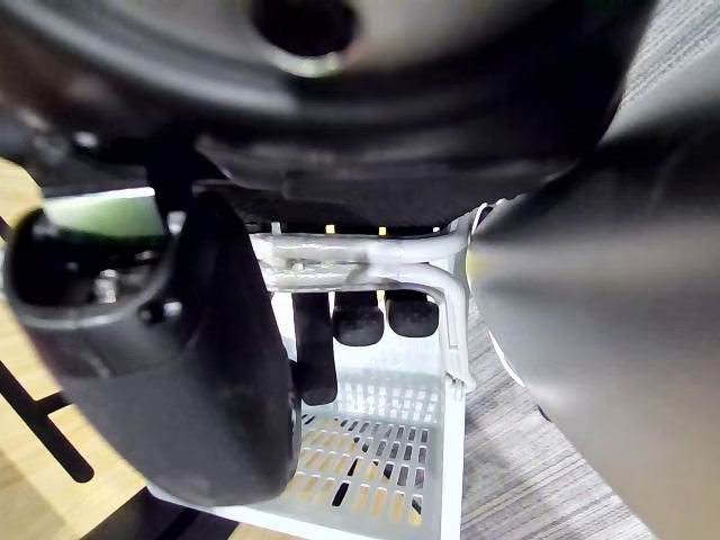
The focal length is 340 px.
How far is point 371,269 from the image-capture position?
8.9cm

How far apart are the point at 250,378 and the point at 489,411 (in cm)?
72.1

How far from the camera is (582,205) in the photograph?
6.8cm

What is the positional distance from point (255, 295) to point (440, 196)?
1.62 inches

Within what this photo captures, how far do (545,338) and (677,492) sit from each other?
0.127ft

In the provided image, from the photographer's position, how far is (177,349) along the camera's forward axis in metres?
0.053

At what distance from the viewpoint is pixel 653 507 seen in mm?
66

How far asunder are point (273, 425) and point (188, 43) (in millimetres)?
75

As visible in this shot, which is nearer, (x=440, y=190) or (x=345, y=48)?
(x=345, y=48)

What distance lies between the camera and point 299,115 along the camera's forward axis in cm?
4.8

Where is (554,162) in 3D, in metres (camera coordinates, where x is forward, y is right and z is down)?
(0.055, 0.030, -0.018)

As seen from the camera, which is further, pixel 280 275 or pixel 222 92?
pixel 280 275

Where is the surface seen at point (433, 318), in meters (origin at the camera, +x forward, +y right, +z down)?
(0.115, 0.023, 0.015)

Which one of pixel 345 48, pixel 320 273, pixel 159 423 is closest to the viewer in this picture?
pixel 345 48

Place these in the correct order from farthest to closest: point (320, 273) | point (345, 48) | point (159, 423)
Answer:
point (320, 273), point (159, 423), point (345, 48)

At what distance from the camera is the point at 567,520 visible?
680mm

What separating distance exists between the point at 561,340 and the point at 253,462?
0.072 m

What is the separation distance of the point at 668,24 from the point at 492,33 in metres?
0.730

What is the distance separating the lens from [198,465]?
73 mm

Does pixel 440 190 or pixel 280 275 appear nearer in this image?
pixel 440 190

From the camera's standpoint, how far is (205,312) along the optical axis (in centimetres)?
5.5

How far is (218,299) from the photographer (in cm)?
5.8

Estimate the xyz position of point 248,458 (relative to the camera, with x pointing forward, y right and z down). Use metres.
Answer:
(0.078, -0.027, 0.042)
